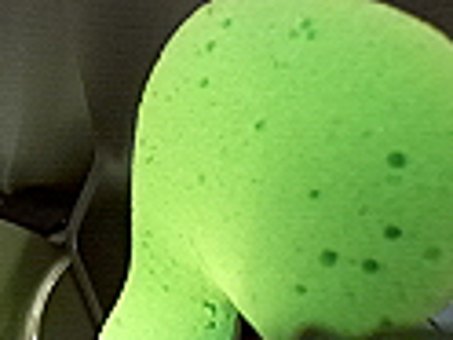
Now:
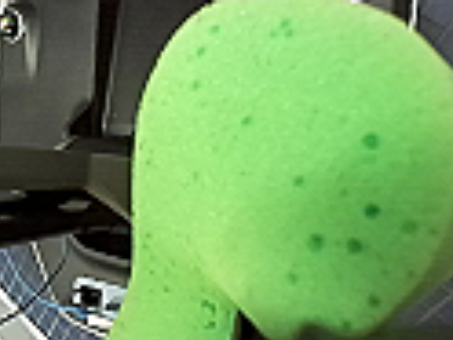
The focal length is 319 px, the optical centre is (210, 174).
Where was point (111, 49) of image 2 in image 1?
out of view
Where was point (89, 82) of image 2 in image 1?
out of view
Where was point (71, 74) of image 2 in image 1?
out of view
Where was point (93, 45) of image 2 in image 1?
out of view
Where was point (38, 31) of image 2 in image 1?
out of view
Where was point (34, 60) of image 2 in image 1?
out of view
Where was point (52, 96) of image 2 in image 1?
out of view
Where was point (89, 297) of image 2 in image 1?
out of view
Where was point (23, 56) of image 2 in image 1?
out of view
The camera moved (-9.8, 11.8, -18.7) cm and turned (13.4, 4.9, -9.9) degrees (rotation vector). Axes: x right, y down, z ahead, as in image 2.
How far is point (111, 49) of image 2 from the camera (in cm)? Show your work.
Match in image 1: out of view, so can't triangulate
Estimated depth ≈ 50.8 cm
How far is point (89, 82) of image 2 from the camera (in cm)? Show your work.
Match in image 1: out of view, so can't triangulate
Estimated depth ≈ 48.9 cm
